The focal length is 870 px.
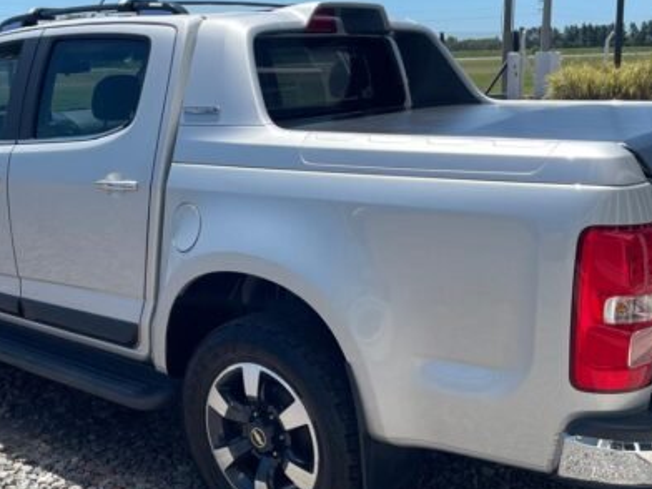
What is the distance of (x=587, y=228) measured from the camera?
7.56 feet

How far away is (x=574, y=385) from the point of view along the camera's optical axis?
2.42 metres

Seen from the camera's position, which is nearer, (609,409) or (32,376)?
(609,409)

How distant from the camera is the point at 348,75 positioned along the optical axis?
13.3ft

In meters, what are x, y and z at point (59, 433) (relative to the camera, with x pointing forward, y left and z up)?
(4.09, 1.26, -0.89)

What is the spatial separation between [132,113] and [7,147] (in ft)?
2.56

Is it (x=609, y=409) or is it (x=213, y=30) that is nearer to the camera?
(x=609, y=409)

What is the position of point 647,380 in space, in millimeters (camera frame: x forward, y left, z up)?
(2470, -888, -373)

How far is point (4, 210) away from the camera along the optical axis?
12.7 feet

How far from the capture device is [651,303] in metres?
2.40

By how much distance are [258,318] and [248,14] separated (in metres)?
1.27

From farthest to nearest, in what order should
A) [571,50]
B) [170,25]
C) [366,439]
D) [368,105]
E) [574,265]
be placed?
[571,50]
[368,105]
[170,25]
[366,439]
[574,265]

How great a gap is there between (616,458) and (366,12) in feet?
7.49

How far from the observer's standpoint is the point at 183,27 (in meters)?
3.38

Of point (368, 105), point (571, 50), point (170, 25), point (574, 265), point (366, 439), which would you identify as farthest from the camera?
point (571, 50)

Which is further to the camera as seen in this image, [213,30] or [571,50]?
[571,50]

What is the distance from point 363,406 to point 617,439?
786 mm

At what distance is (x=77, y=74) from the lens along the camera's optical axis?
3814mm

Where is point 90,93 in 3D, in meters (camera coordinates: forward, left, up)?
(3.74, 1.03, 0.66)

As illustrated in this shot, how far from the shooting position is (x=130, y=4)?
3.90 m

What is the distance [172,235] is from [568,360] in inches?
59.6

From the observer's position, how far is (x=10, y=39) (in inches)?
158

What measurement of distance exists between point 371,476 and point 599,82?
696 inches
